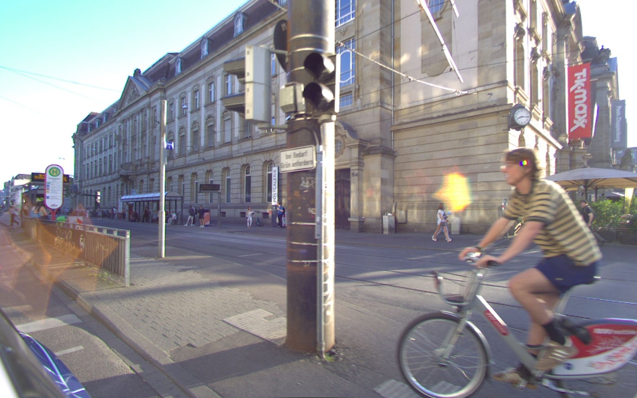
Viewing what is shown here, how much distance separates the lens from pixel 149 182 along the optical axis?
44845mm

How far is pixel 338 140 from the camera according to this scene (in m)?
21.2

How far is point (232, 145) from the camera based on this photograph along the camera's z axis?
31.8 m

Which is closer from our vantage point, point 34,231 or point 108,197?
point 34,231

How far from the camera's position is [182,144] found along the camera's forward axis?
40077mm

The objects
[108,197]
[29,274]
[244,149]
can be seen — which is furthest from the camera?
[108,197]

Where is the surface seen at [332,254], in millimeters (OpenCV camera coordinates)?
(674, 1938, 11720)

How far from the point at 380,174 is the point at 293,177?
29.2ft

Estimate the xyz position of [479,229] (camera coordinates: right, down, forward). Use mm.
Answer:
(8398, 1558, 16704)

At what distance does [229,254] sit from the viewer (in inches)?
461

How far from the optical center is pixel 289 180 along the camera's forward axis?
26.3 metres

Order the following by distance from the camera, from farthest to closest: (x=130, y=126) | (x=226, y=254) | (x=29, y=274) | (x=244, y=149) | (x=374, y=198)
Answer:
1. (x=130, y=126)
2. (x=244, y=149)
3. (x=374, y=198)
4. (x=226, y=254)
5. (x=29, y=274)

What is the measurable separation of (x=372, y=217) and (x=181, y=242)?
10634 mm

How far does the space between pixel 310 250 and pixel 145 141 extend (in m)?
41.8

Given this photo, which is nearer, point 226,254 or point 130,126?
point 226,254

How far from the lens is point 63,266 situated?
8123mm

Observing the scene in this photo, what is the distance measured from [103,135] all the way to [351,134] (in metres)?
61.6

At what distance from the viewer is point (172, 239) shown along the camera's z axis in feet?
59.5

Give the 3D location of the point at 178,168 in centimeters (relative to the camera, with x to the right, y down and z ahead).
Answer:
(-1635, -340, 3998)

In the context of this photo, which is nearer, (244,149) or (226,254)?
(226,254)

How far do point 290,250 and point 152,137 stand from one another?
4025 cm

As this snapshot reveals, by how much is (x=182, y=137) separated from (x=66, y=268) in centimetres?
3442

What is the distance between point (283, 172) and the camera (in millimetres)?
26527
